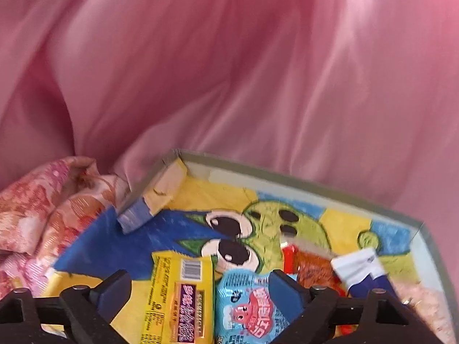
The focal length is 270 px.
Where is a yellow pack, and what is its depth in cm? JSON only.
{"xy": [179, 307], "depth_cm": 19.0}
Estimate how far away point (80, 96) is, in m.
0.249
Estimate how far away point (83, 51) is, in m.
0.213
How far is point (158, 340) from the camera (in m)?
0.167
